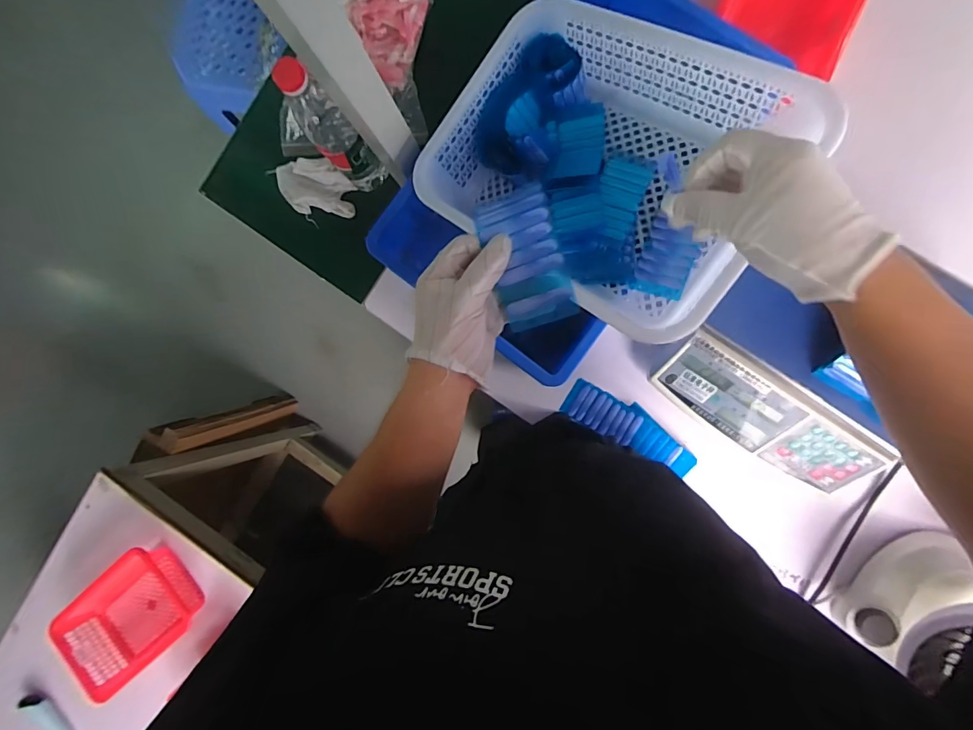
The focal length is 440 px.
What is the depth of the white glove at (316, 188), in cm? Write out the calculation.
Edges: (278, 188), (357, 188)
Actual span ≈ 12.0 cm
Apparent span = 357 − 278 = 79 px
Depth = focal length × actual span / apparent span = 440 × 12.0 / 79 = 66.8 cm
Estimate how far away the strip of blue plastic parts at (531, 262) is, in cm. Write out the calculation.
Edges: (507, 194), (545, 324)
Actual span ≈ 10.1 cm
Apparent span = √((545 − 507)² + (324 − 194)²) = 135 px
Depth = focal length × actual span / apparent span = 440 × 10.1 / 135 = 32.9 cm
